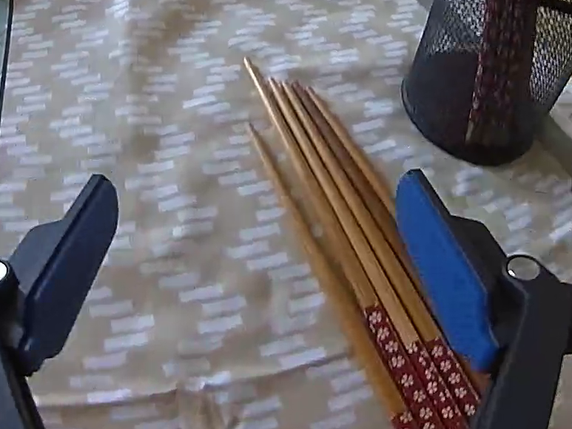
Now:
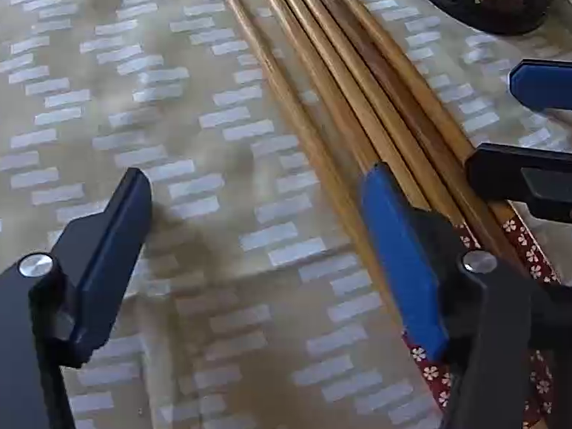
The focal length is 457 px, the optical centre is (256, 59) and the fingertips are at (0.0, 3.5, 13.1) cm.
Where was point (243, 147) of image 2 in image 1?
[263, 275]
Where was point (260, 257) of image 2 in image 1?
[274, 362]
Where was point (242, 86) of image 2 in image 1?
[263, 224]
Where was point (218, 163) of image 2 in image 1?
[242, 288]
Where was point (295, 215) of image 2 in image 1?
[303, 329]
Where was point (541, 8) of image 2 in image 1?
[526, 137]
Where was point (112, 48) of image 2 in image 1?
[153, 186]
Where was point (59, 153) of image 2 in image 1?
[112, 275]
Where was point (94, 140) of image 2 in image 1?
[141, 265]
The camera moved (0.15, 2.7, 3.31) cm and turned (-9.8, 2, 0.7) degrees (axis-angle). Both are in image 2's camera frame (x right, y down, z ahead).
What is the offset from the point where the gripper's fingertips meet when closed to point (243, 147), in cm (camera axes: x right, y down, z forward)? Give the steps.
In image 1: (263, 275)
Lens distortion: too large to triangulate
Estimated depth ≈ 13.9 cm
Right of the camera = (x - centre x) * depth / focal length = (243 - 256) * 13.9 / 457 = -0.4 cm
Down from the camera = (y - centre y) * depth / focal length = (147 - 59) * 13.9 / 457 = 2.7 cm
From the fingertips = (right, down, depth) - fingertips = (-0.4, 2.7, 13.9) - (0.0, 3.5, 13.1) = (-0.4, -0.8, 0.8) cm
If I closed now, would that point be between the fingertips? maybe
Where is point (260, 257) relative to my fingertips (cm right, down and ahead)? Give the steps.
In image 1: (274, 362)
Lens distortion: too large to triangulate
Estimated depth ≈ 11.7 cm
Right of the camera ≈ 0.1 cm
Down from the camera ≈ 5.5 cm
From the fingertips = (right, down, depth) - fingertips = (0.1, 5.5, 11.7) - (0.0, 3.5, 13.1) = (0.1, 2.0, -1.4) cm
If I closed now, would that point be between the fingertips? maybe
